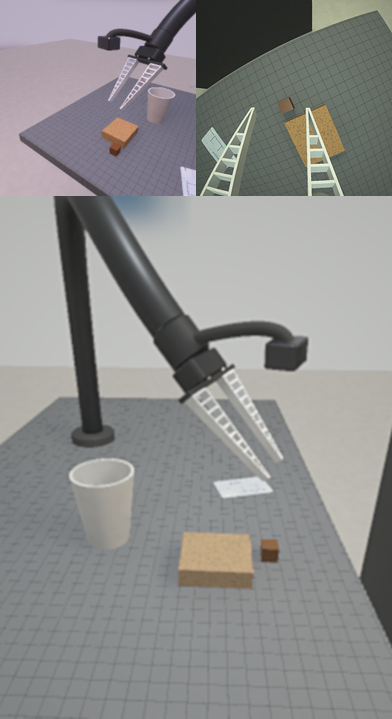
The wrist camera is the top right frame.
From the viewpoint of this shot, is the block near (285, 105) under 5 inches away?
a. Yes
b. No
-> b
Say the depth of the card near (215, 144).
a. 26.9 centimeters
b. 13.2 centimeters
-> a
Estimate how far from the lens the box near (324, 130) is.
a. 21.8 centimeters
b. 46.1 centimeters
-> a
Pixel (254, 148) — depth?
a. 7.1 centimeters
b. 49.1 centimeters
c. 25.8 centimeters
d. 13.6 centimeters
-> c
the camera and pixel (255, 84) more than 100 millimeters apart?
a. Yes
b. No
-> a
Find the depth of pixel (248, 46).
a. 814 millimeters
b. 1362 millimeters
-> a
